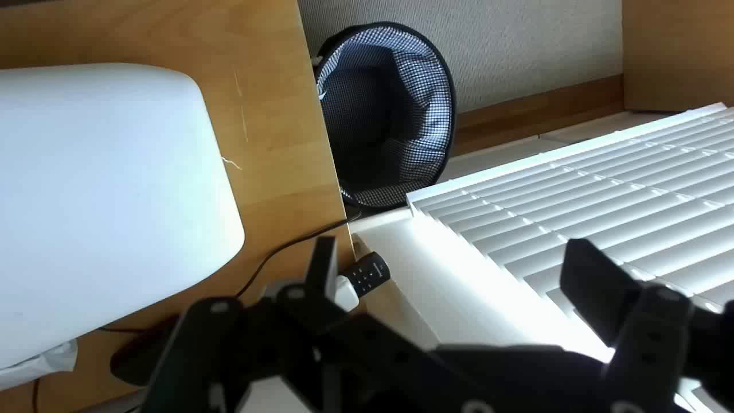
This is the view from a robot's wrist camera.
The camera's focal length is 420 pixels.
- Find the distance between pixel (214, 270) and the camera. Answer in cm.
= 43.1
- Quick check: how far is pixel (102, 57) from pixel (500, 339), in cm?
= 55.7
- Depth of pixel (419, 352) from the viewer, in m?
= 0.086
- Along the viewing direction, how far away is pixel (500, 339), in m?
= 0.501
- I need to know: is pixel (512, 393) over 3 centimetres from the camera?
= Yes
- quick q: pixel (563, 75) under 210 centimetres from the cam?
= Yes
